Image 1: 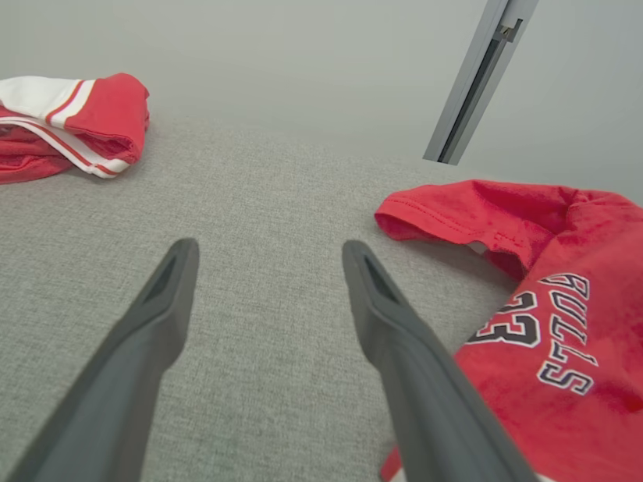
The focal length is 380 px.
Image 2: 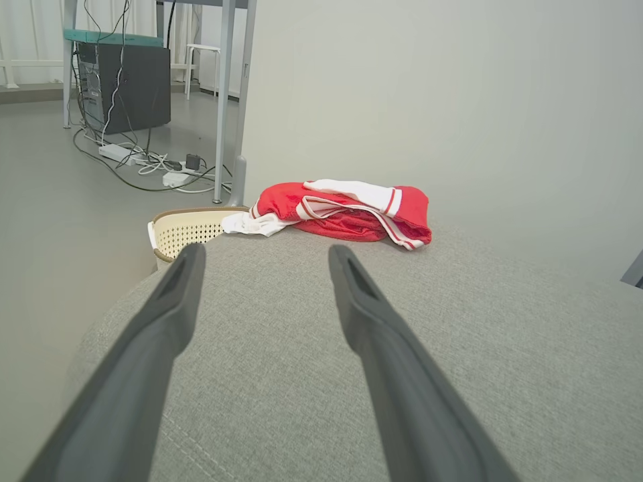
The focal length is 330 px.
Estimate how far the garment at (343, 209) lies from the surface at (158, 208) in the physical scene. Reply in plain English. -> My estimate is 99.0cm.
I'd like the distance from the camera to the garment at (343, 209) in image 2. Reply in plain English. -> 41.8cm from the camera.
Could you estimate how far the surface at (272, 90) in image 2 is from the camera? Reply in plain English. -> The depth is 88.6cm.
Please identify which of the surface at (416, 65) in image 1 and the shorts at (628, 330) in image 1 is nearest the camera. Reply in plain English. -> the shorts at (628, 330) in image 1
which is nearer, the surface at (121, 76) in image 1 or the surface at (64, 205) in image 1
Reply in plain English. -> That would be the surface at (64, 205) in image 1.
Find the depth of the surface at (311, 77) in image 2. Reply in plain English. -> Roughly 83.1cm.
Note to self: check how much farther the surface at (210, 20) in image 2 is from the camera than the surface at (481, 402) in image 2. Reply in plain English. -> The gap is 227.4cm.
